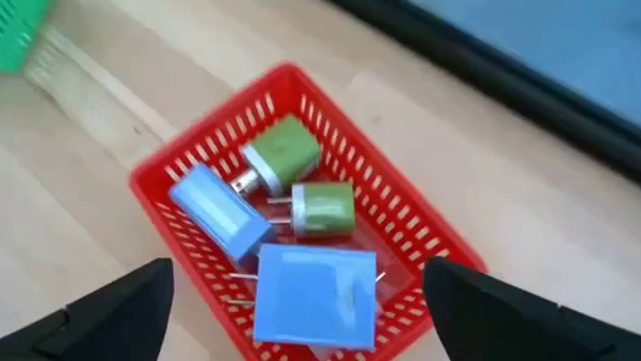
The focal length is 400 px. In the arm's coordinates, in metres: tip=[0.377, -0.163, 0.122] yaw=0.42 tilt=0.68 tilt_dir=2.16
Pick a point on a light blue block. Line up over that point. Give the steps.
Light blue block: at (314, 302)
Spot straight below the gripper: (313, 299)
Offset right in the picture ~ 0.001 m
Offset up in the picture ~ -0.001 m
Picture right, in the arm's axes = (cos(yaw), sin(yaw)) = (cos(0.42), sin(0.42)) = (0.913, 0.408)
Picture up, in the arm's axes = (-sin(yaw), cos(yaw)) = (-0.408, 0.913)
Move = offset right * picture right + offset up * picture up = 0.001 * (0.913, 0.408) + (-0.001) * (-0.408, 0.913) = (0.001, -0.001) m
New position = tip + move = (0.377, -0.163) + (0.001, -0.001) = (0.378, -0.164) m
Distance to move = sqrt(0.001**2 + (-0.001)**2) = 0.001 m
Lined up to begin with (within 0.02 m)? 0.001 < 0.02, so yes
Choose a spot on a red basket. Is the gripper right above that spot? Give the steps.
Red basket: at (405, 231)
Spot straight below the gripper: (313, 299)
Offset right in the picture ~ 0.051 m
Offset up in the picture ~ 0.038 m
Picture right, in the arm's axes = (cos(yaw), sin(yaw)) = (cos(0.42), sin(0.42)) = (0.913, 0.408)
Picture up, in the arm's axes = (-sin(yaw), cos(yaw)) = (-0.408, 0.913)
Move = offset right * picture right + offset up * picture up = 0.051 * (0.913, 0.408) + 0.038 * (-0.408, 0.913) = (0.031, 0.056) m
New position = tip + move = (0.377, -0.163) + (0.031, 0.056) = (0.408, -0.107) m
Distance to move = sqrt(0.031**2 + 0.056**2) = 0.064 m
Lined up (within 0.02 m)? 0.064 >= 0.02, so no
